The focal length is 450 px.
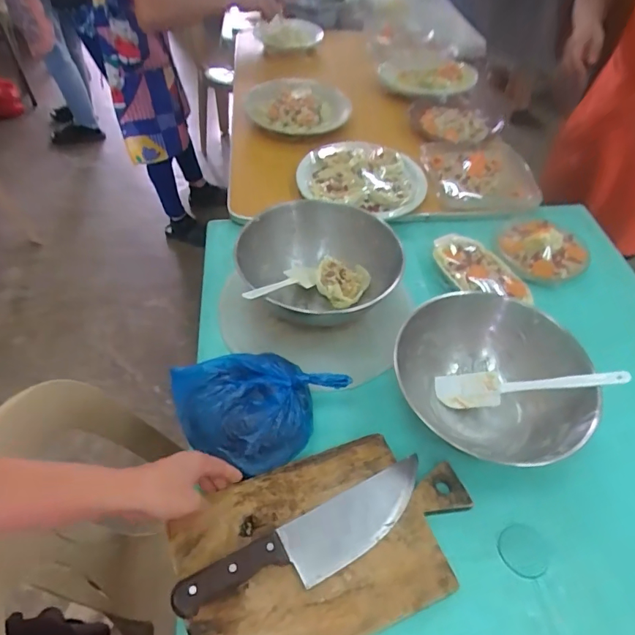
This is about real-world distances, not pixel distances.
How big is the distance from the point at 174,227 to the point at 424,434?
5.814ft

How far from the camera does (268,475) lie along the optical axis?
1.762 feet

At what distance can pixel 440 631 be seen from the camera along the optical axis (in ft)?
1.493

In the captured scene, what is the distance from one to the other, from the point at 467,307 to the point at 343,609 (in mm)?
391

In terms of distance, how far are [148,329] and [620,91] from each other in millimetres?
1690

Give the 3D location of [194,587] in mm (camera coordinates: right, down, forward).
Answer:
(-118, 259, 433)

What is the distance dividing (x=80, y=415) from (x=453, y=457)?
1.692ft

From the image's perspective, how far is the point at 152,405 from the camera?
4.658 ft

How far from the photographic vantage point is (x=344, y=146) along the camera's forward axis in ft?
3.086

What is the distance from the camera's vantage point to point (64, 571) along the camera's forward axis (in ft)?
1.980

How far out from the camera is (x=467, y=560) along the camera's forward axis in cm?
49.6

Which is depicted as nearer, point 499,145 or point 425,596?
point 425,596

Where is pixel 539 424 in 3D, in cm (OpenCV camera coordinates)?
(28.4, 13.7, 57.8)

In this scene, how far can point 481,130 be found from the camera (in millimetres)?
1069

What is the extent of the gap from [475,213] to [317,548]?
0.670m

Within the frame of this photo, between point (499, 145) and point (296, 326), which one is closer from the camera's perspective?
point (296, 326)

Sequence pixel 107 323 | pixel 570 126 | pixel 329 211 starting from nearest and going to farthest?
1. pixel 329 211
2. pixel 570 126
3. pixel 107 323

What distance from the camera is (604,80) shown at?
118.3 cm

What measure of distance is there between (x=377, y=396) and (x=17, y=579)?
471 mm

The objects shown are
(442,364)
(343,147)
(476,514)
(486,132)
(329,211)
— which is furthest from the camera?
(486,132)

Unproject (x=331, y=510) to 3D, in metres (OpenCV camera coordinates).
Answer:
(0.016, 0.213, 0.498)

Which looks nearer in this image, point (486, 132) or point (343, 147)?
point (343, 147)

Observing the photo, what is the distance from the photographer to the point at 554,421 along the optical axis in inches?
22.41
